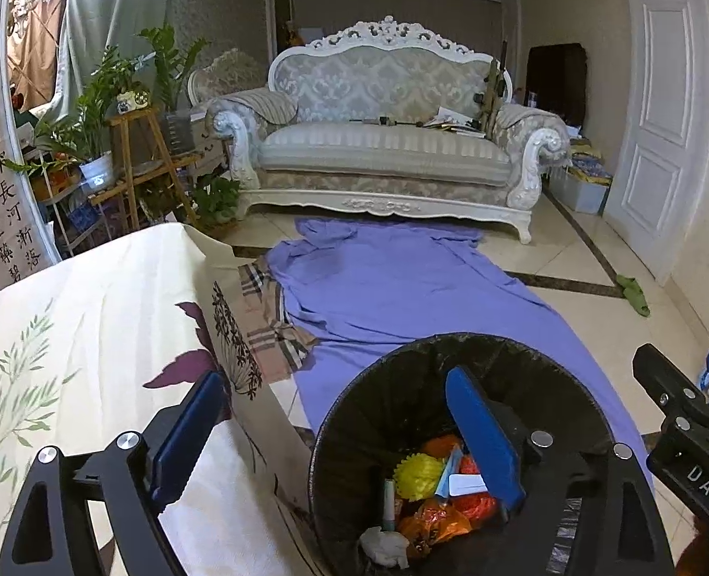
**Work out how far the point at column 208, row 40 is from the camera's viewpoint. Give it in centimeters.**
241.3 centimeters

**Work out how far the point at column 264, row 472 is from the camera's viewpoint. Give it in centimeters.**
16.0 centimeters

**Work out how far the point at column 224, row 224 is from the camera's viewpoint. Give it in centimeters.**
151.4 centimeters

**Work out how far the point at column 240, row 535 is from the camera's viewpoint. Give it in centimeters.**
10.7 centimeters

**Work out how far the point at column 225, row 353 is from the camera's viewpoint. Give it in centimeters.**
31.1 centimeters

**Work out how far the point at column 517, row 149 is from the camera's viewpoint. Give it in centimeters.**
131.6 centimeters

